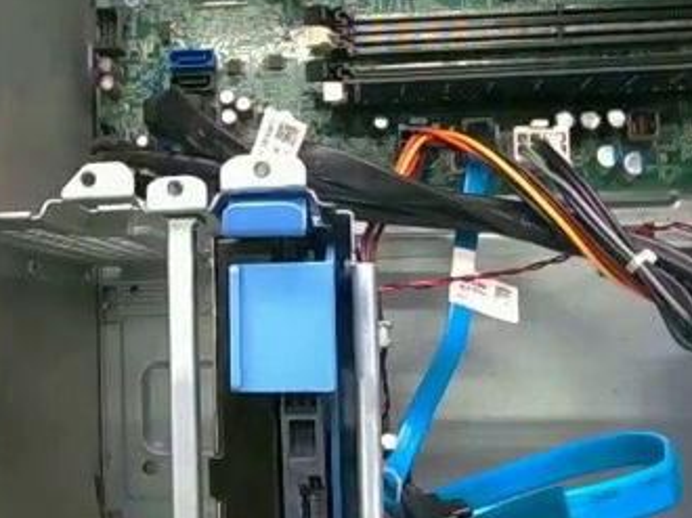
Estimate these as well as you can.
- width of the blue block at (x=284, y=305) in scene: 2.1 centimetres
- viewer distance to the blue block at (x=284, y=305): 16.8 centimetres
